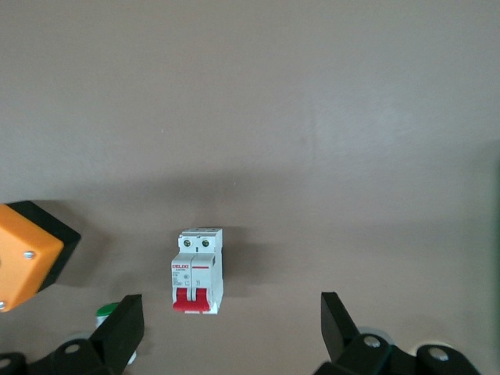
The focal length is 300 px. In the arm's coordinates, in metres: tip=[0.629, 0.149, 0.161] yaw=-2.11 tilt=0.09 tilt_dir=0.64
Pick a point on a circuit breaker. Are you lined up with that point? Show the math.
Circuit breaker: at (197, 266)
Going straight down, the gripper lands at: (253, 230)
Error right in the picture ~ -0.047 m
Error up in the picture ~ -0.019 m
Picture right, in the arm's axes = (cos(yaw), sin(yaw)) = (cos(-2.11), sin(-2.11)) = (-0.513, -0.858)
Picture up, in the arm's axes = (-sin(yaw), cos(yaw)) = (0.858, -0.513)
Move = error right * picture right + error up * picture up = -0.047 * (-0.513, -0.858) + (-0.019) * (0.858, -0.513) = (0.008, 0.050) m
Target = tip + move = (0.629, 0.149) + (0.008, 0.050) = (0.637, 0.199) m
Distance to move = sqrt(0.008**2 + 0.050**2) = 0.051 m
Lined up (within 0.02 m)? 0.051 >= 0.02, so no
